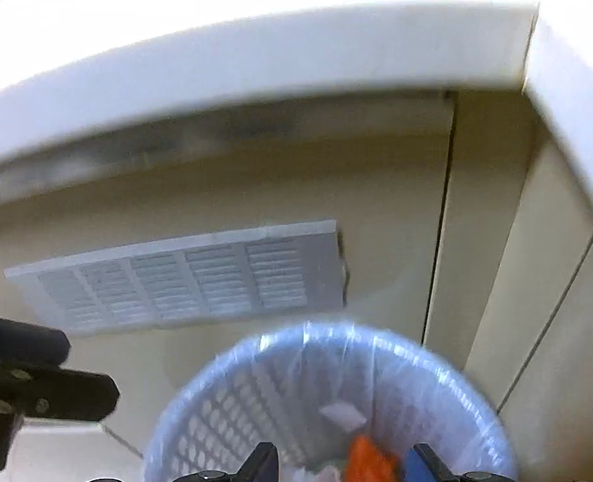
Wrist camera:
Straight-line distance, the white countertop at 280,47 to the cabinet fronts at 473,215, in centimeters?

The white countertop at 280,47 and the cabinet fronts at 473,215 are 15.2 cm apart.

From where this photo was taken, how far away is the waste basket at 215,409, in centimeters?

Looking through the camera, the waste basket at 215,409 is about 33.5 cm away.

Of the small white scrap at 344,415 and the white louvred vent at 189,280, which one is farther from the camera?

In this photo, of the white louvred vent at 189,280 and the small white scrap at 344,415, the more distant one is the small white scrap.

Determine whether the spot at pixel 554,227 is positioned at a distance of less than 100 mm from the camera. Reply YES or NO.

NO

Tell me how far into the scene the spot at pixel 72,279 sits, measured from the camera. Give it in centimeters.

Seen from the camera, the spot at pixel 72,279 lies at a depth of 30.6 cm.

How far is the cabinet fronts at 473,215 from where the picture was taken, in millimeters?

From where the picture was taken, the cabinet fronts at 473,215 is about 261 mm away.

